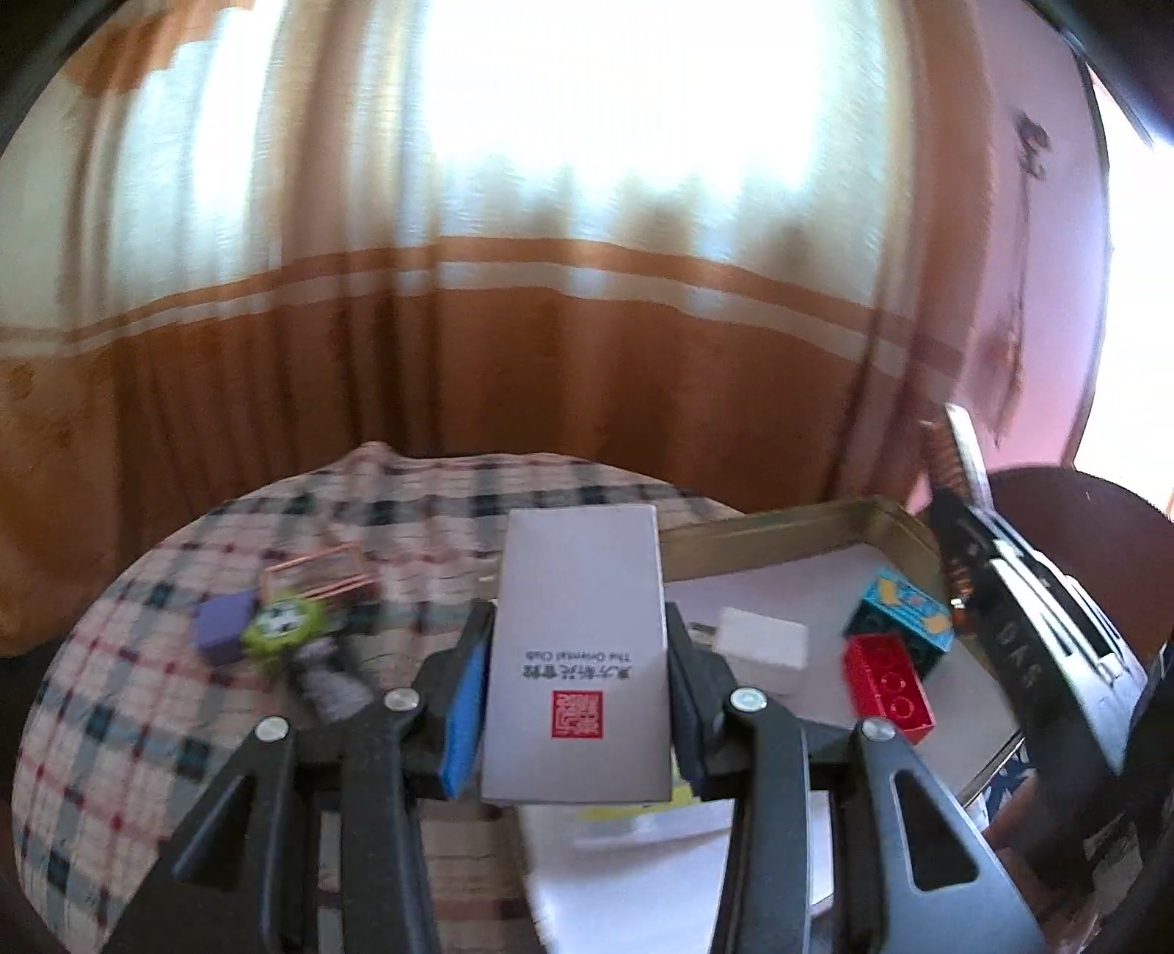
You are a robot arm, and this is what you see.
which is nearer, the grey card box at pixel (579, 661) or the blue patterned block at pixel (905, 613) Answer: The grey card box, I think.
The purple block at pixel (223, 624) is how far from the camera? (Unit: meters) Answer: 0.19 meters.
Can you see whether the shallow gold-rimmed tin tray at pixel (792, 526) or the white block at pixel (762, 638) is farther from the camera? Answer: Probably the shallow gold-rimmed tin tray.
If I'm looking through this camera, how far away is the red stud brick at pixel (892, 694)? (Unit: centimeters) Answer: About 16 centimeters from the camera.
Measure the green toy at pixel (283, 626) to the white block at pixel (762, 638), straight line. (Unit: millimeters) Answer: The distance is about 240 millimeters.
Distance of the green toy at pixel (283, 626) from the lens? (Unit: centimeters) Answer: I'd estimate 18 centimeters.
